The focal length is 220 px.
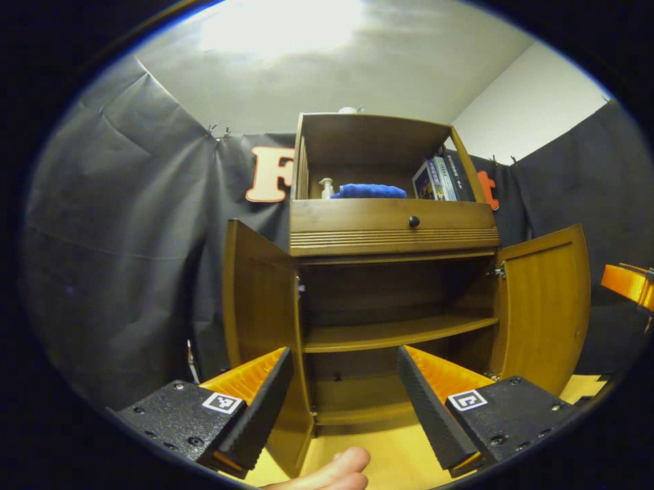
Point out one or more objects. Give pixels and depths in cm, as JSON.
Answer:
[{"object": "shoe cabinet", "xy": [386, 272], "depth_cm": 72.9}, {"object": "inner shelf", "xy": [392, 331], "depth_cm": 53.1}]

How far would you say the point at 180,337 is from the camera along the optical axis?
1.722ft

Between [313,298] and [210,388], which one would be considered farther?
[313,298]

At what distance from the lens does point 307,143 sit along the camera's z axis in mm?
728

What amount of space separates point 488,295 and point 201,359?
0.92 meters

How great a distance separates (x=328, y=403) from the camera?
1.721ft

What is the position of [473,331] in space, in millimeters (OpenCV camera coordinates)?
(449, 307, 512)

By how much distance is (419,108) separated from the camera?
158.8 cm

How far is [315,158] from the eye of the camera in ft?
2.62

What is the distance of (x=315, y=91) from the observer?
1.43 meters

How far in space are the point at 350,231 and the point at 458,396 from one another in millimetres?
404

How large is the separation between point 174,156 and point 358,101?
1.66m

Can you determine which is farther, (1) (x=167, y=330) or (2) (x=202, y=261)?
(2) (x=202, y=261)

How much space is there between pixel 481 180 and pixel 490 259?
31.21 inches

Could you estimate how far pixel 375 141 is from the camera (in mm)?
708

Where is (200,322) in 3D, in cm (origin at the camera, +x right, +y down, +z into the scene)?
(-43.7, 29.4, 61.2)

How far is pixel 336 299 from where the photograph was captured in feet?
2.41
